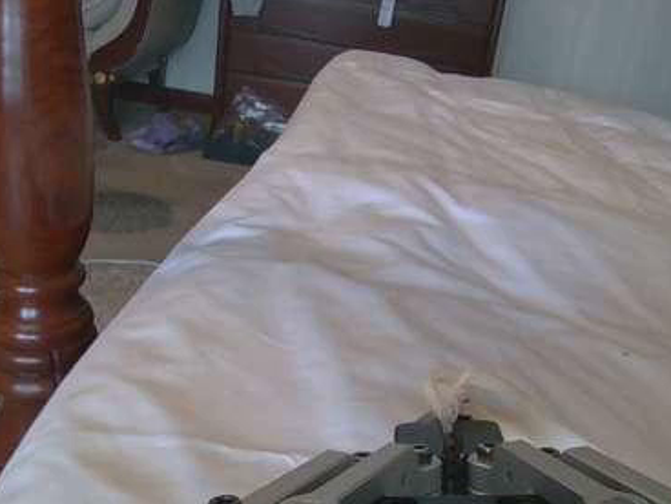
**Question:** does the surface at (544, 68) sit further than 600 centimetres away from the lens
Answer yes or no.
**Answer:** No.

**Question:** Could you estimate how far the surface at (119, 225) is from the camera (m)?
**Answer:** 2.209 metres.

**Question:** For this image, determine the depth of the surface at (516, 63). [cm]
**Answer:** 345.5 centimetres.

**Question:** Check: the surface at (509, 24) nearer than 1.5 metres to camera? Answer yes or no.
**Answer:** No.

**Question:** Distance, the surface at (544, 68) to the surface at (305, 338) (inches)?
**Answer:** 131.8 inches.

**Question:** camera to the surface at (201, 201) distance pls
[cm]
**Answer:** 250.3 centimetres.

